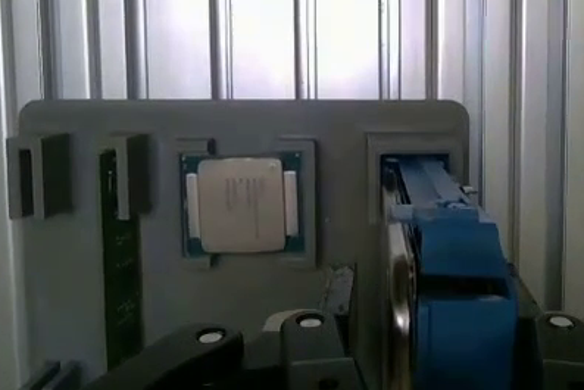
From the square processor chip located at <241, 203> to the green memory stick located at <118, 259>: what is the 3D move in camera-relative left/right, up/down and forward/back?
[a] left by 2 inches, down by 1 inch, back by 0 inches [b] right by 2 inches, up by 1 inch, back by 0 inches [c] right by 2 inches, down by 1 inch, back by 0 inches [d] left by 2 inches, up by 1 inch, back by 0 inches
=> [a]
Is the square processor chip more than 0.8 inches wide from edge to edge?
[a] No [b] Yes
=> [b]
